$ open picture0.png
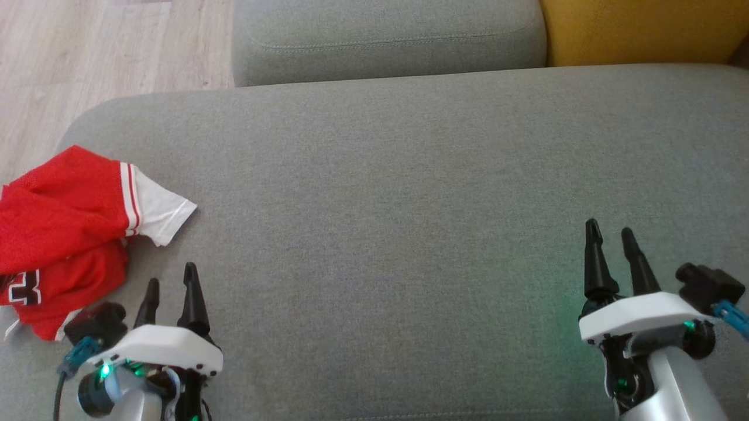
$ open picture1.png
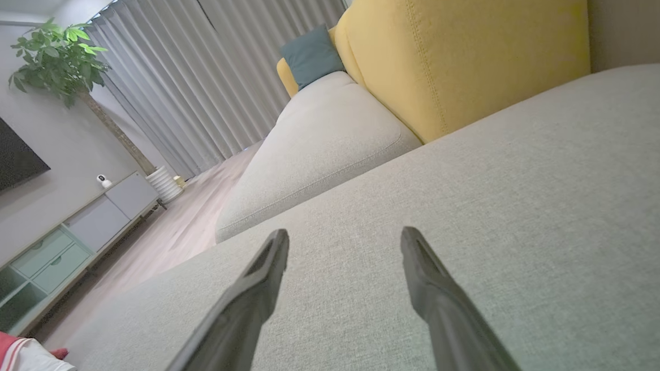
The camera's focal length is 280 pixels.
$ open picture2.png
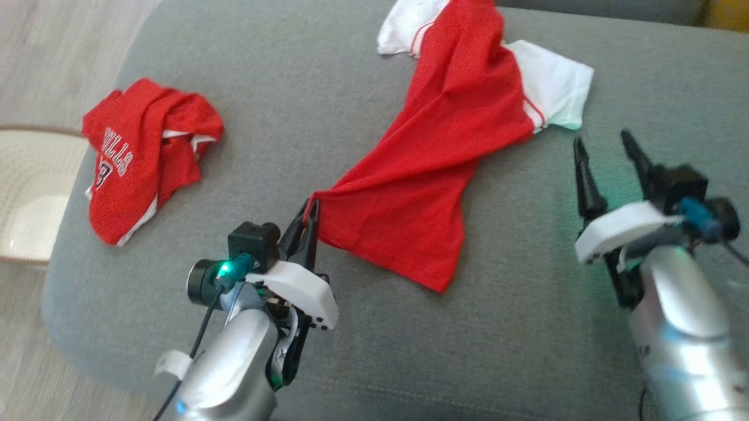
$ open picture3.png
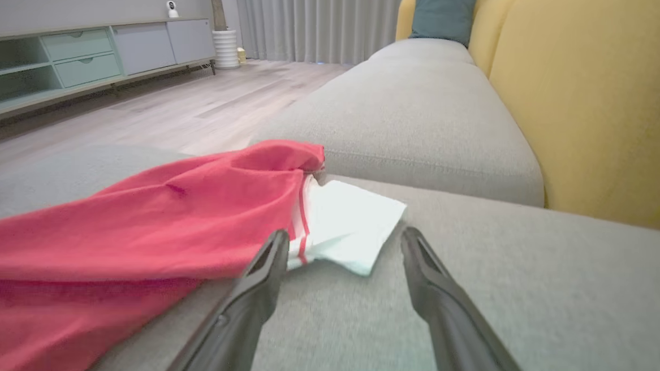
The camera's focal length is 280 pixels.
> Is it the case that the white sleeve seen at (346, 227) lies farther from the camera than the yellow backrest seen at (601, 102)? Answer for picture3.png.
no
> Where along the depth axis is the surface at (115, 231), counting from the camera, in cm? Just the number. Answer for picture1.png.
238
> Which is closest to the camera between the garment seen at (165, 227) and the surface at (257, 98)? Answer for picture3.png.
garment seen at (165, 227)
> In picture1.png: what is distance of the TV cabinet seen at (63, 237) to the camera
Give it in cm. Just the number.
198
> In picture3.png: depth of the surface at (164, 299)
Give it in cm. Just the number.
16
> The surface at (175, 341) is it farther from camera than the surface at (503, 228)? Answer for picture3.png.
no
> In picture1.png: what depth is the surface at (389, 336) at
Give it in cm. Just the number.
18
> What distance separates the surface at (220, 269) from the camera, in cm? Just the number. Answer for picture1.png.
38
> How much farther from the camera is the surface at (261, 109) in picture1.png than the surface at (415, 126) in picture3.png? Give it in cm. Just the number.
319
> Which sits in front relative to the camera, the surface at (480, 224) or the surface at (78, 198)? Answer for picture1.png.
surface at (480, 224)
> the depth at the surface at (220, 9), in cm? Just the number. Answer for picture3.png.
310
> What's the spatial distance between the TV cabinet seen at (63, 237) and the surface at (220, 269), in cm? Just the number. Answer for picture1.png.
240
